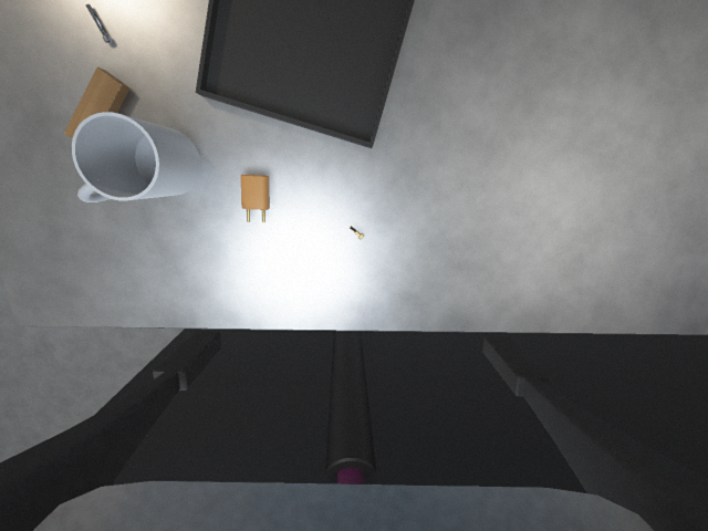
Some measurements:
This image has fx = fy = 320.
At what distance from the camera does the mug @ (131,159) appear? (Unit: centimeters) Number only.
38.3
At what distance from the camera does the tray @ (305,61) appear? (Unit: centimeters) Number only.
37.0
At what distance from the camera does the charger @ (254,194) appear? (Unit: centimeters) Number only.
39.2
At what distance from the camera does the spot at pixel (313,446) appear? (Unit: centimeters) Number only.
55.3
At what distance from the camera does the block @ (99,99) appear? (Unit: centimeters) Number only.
36.3
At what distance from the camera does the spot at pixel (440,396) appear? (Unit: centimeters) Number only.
69.0
